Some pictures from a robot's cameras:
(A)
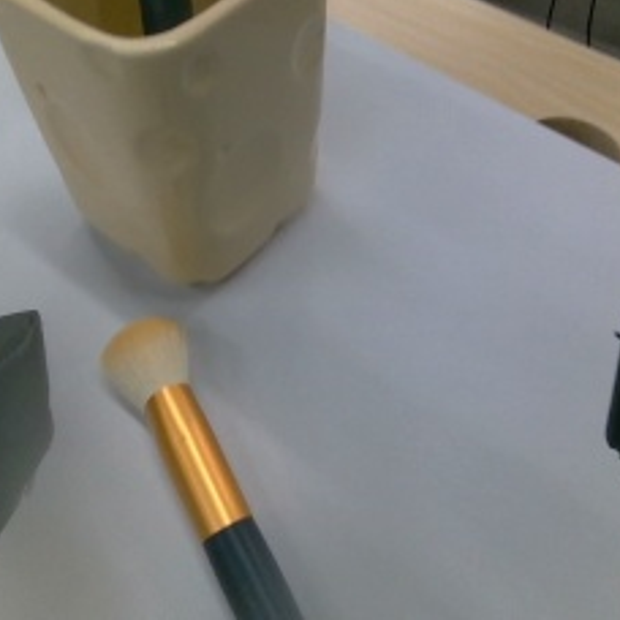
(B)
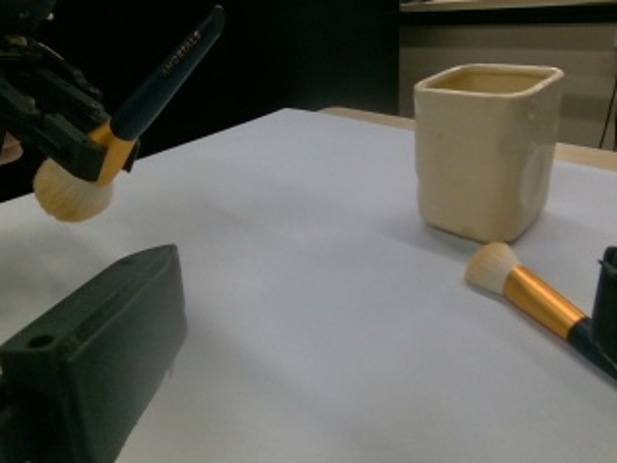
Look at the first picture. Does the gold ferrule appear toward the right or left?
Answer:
Left.
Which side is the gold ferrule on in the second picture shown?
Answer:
Right.
